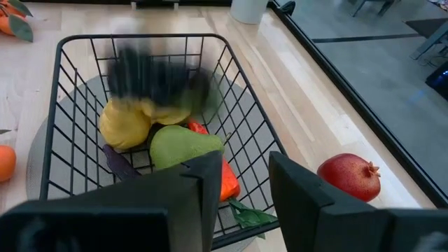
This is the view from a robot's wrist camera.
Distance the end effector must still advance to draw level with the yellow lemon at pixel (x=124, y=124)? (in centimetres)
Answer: around 17.8 cm
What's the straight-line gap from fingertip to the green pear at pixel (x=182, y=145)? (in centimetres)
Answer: around 17.4 cm
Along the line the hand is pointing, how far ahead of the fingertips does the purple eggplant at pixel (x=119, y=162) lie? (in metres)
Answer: around 0.163 m
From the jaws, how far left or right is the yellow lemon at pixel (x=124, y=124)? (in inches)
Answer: left by 5.5 in
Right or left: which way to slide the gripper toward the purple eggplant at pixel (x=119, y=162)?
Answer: left
